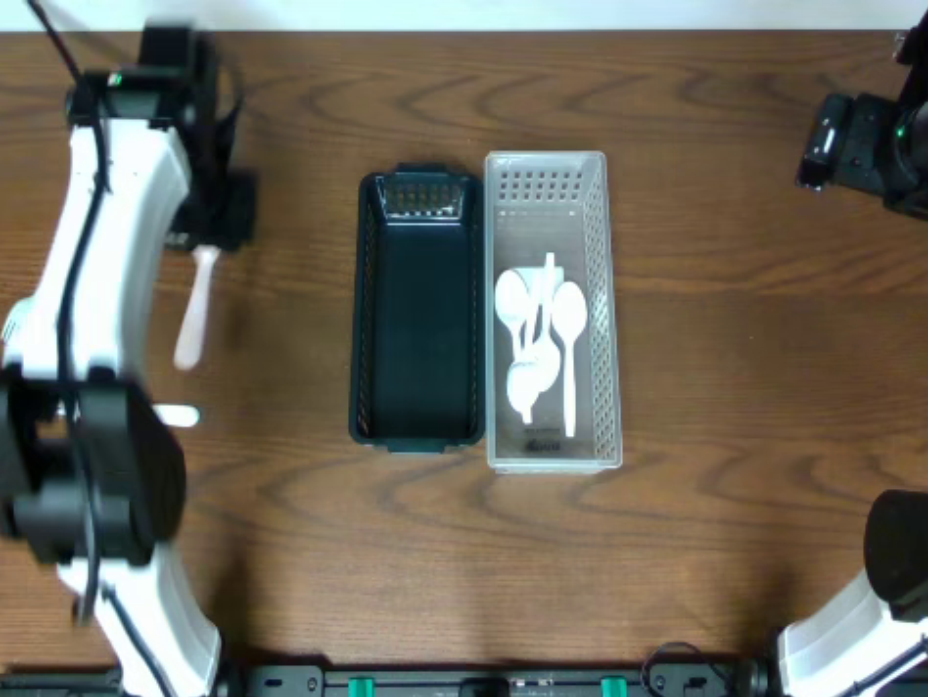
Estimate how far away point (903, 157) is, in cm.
57.5
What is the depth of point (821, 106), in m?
0.646
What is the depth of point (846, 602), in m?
0.595
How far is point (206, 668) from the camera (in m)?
0.672
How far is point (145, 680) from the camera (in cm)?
63.3
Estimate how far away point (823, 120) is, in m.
0.646
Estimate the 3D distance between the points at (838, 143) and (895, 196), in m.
0.053
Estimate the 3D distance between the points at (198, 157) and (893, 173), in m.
0.466
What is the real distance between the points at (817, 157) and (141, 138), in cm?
46.8
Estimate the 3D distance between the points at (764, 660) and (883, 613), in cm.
21.0
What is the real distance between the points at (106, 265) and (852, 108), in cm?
50.6
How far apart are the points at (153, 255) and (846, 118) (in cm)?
47.9
